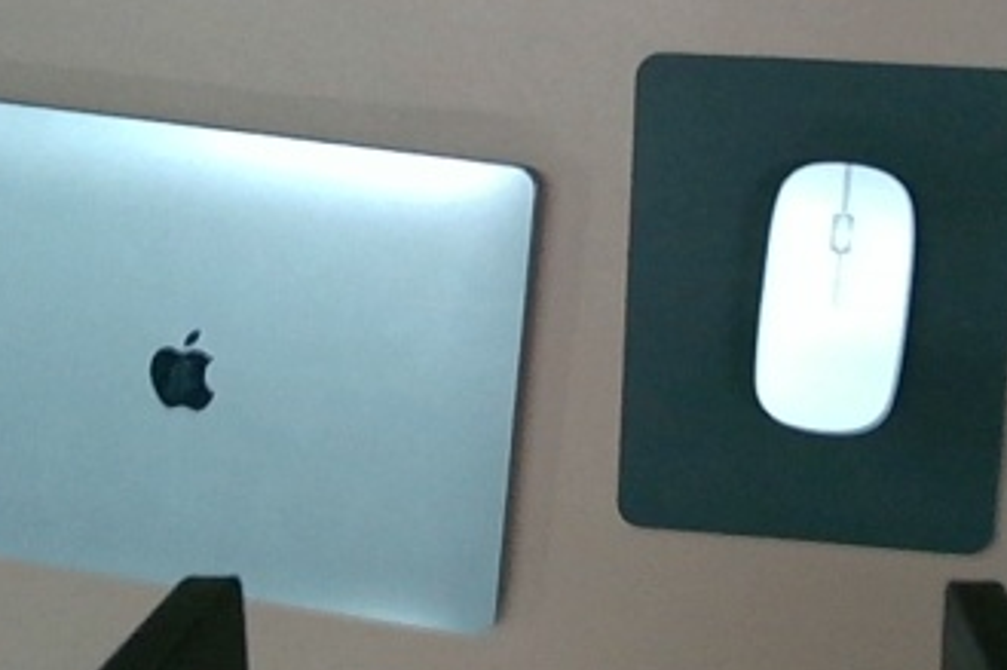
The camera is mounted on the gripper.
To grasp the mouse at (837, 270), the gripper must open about 59 millimetres.
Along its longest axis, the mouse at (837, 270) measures 115 millimetres.
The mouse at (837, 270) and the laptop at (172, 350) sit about 296 millimetres from each other.
